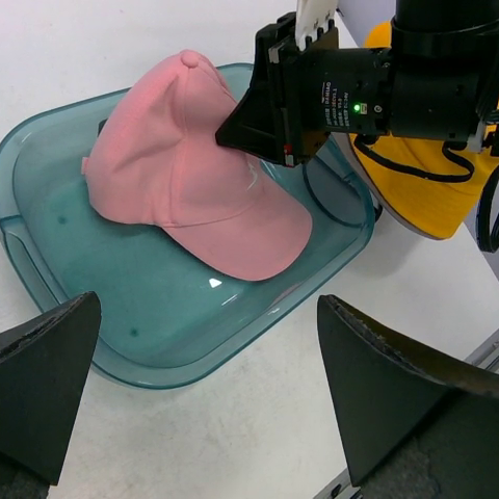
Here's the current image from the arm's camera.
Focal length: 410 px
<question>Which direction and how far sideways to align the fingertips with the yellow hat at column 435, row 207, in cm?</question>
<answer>right 22.3</answer>
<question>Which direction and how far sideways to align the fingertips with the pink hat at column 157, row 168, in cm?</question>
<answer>left 5.9</answer>
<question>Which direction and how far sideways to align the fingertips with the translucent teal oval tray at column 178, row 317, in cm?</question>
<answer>left 4.2</answer>
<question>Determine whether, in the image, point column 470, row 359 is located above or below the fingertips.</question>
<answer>below</answer>
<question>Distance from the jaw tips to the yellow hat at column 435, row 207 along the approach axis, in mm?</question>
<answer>229</answer>
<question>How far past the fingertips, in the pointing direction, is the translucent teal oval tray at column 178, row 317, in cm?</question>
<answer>12.6</answer>
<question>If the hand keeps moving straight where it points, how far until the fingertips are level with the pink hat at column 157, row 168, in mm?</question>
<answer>215</answer>
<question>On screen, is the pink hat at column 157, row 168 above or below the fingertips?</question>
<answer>above</answer>
